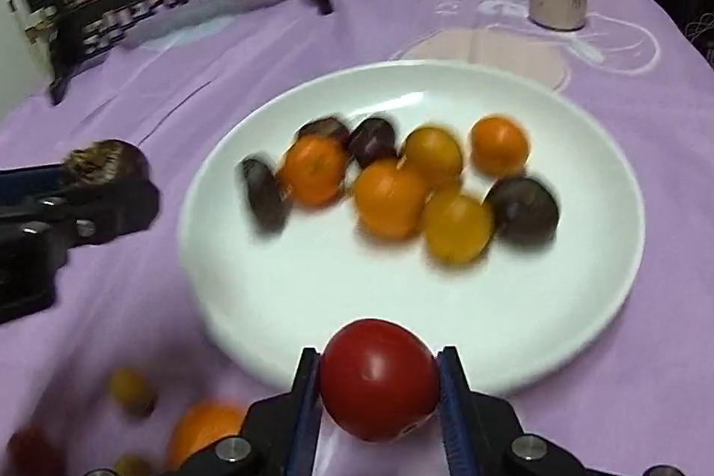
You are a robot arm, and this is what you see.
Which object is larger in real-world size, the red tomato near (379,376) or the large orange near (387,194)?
The large orange.
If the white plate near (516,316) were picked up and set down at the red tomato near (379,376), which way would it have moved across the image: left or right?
Left.
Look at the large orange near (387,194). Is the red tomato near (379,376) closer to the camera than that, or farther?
Closer.
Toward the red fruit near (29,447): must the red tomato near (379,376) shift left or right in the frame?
Left.
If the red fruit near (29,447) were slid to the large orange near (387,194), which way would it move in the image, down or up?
Up.
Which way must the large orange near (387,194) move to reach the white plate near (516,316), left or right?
Right.
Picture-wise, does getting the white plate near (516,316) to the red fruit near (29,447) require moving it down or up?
Down.
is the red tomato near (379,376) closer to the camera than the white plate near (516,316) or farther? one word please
Closer.
